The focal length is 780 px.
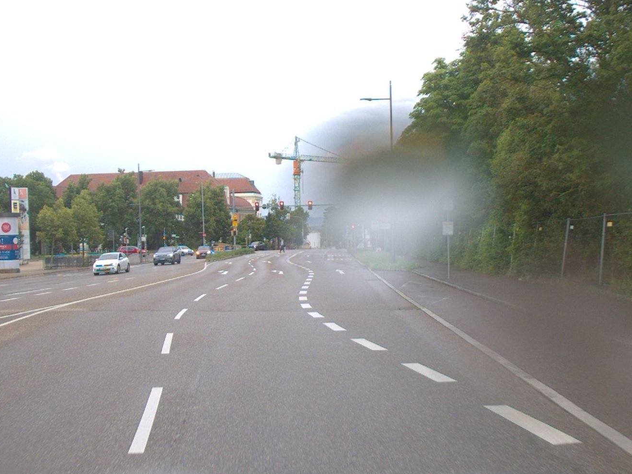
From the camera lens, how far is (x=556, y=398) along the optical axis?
25.7 feet

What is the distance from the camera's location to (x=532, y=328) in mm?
13808

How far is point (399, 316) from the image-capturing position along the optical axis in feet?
56.3

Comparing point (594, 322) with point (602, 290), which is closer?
point (594, 322)

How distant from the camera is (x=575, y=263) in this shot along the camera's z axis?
25.1 meters

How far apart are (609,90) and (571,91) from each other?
2399 millimetres

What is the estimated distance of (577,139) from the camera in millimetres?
21444

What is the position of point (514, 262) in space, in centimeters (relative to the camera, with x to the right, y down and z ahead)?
(798, 96, 3124)

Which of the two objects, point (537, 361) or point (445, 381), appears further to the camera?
point (537, 361)

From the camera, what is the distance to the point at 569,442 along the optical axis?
20.3ft

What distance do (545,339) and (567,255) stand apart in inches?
525

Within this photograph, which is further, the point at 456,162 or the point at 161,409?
the point at 456,162

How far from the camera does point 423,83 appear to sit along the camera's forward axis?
4713 centimetres

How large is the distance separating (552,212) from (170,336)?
17957mm

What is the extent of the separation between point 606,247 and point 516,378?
1676 centimetres

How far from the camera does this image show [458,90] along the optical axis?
45.9 metres

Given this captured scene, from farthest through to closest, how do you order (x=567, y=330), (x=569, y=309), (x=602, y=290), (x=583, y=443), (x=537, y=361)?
1. (x=602, y=290)
2. (x=569, y=309)
3. (x=567, y=330)
4. (x=537, y=361)
5. (x=583, y=443)

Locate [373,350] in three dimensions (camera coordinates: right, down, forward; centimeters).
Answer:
(85, 161, 1152)

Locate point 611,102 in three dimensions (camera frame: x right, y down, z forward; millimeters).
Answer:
(8220, -3559, 21715)

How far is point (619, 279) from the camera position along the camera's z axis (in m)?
20.1

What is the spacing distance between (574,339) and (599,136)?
11.4 m

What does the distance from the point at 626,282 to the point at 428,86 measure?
94.6 feet

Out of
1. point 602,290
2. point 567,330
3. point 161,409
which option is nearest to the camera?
point 161,409
